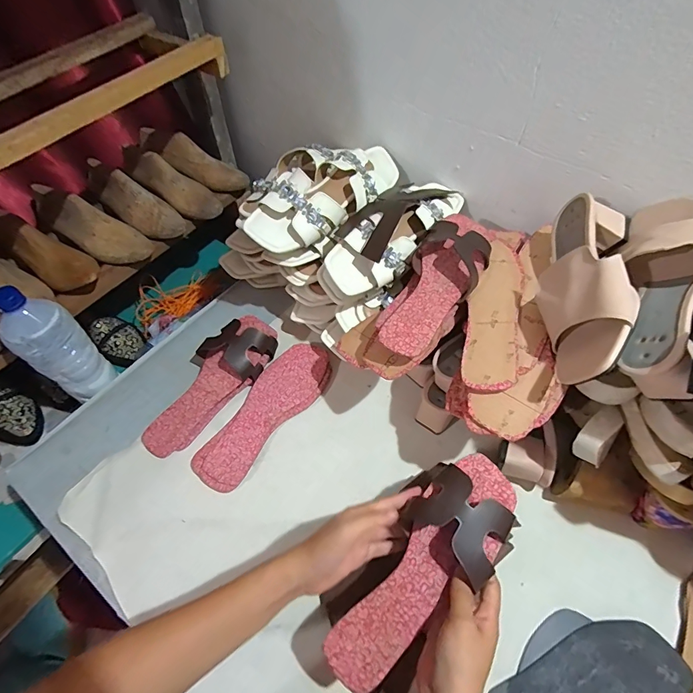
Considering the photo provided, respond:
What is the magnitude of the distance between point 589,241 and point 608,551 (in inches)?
14.90

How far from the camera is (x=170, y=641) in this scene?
1.050ft

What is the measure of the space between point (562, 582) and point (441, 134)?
61.1cm

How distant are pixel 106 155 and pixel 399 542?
903 millimetres

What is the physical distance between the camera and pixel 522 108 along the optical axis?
1.639ft

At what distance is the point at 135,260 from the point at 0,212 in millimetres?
246

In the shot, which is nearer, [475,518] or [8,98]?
[475,518]

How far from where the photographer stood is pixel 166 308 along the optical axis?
896 millimetres

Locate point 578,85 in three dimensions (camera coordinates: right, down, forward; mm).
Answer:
(257, -289, 451)

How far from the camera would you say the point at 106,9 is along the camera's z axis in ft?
2.274

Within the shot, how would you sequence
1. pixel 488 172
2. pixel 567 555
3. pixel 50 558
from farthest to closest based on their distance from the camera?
pixel 50 558, pixel 488 172, pixel 567 555

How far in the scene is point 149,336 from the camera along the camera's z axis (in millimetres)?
861

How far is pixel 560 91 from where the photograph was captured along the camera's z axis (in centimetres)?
46.5

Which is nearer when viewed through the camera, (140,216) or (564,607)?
(564,607)

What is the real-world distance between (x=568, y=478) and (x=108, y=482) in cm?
60.5

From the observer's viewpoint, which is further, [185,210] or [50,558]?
[50,558]

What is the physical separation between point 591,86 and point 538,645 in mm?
617

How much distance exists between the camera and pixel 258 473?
21.91 inches

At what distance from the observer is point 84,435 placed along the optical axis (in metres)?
0.586

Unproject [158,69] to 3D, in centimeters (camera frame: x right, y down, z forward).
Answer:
(-27.6, -40.8, 59.9)

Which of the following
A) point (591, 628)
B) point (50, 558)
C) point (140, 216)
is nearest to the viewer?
point (591, 628)

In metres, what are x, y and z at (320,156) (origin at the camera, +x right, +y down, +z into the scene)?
(-0.042, -0.302, 0.649)

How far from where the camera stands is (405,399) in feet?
2.042
